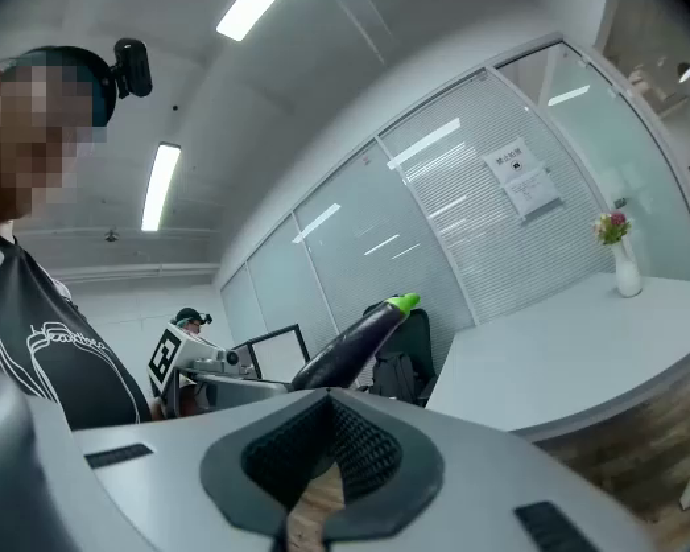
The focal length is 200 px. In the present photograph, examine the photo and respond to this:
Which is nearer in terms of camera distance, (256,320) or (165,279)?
(256,320)

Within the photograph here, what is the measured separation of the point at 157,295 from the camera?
8.829 ft

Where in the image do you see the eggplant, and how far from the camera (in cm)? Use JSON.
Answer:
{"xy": [356, 344], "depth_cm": 15.4}

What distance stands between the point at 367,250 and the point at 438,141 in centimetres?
104.0

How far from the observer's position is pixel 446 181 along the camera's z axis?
1.320m

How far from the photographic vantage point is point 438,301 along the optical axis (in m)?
1.371

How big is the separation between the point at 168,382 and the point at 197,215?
4061 mm

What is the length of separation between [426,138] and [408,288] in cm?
120.7

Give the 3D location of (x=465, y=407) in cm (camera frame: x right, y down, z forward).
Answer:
(36.2, 37.9, 46.9)

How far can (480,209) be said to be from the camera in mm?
1201

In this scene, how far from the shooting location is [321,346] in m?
1.993

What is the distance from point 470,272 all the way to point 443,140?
1012 mm

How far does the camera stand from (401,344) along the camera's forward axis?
1352mm

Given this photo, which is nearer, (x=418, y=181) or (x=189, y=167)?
(x=418, y=181)

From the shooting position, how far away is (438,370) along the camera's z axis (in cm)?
135.0

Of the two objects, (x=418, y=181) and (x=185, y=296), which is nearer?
(x=418, y=181)

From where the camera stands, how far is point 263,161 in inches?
100.09

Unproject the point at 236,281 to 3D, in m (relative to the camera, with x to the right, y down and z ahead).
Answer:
(-1.754, 0.075, 2.976)
